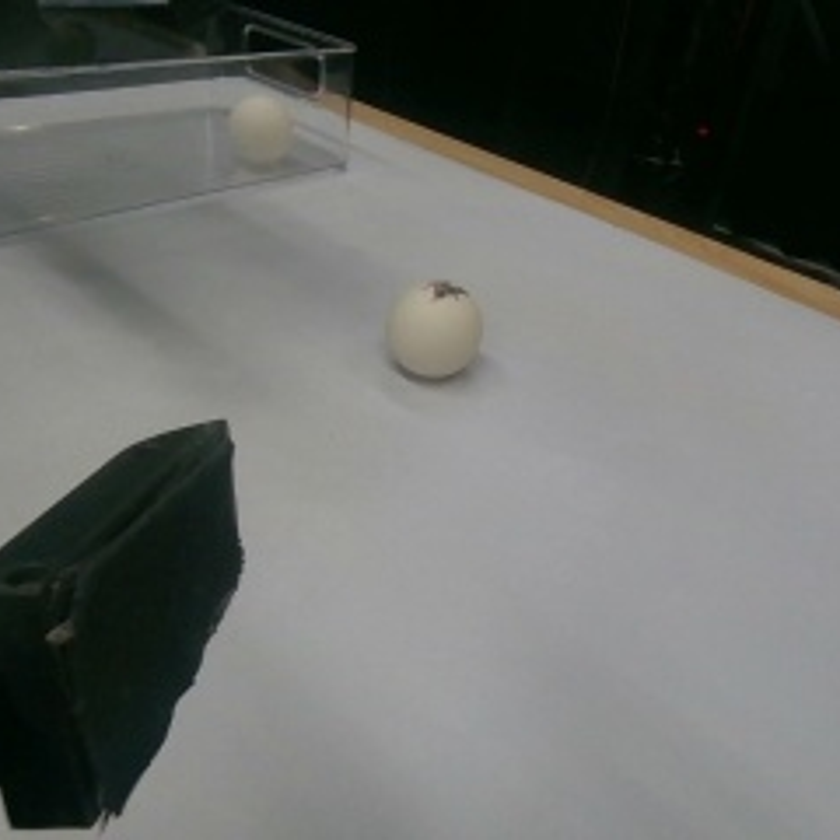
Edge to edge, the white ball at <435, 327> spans 36 millimeters.
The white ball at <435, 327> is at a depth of 294 millimeters.
